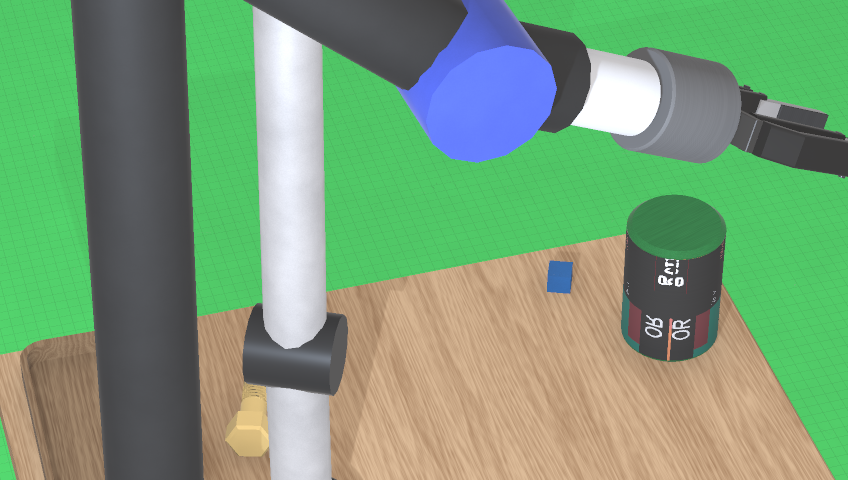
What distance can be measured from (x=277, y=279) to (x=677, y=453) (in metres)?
0.391

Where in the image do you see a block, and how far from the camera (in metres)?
(559, 277), 2.179 metres

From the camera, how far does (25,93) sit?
361.2cm

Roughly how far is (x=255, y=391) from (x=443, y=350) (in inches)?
6.22

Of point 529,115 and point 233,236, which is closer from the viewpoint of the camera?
point 529,115

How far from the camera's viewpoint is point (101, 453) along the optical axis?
2.049 m

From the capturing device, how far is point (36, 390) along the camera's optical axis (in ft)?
6.892

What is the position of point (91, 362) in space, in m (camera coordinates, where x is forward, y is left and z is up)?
(2.124, 0.252, -0.093)

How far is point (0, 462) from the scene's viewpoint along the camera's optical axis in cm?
309.3

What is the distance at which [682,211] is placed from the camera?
2.092 meters

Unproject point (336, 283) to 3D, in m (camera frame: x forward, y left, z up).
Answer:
(3.323, 0.104, -0.052)

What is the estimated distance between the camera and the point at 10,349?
10.615ft

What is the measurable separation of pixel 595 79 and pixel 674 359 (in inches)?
21.45

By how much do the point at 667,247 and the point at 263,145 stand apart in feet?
1.371

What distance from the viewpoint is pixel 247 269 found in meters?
3.343

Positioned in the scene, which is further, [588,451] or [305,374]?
[588,451]

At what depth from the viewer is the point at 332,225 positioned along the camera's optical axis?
11.174 feet
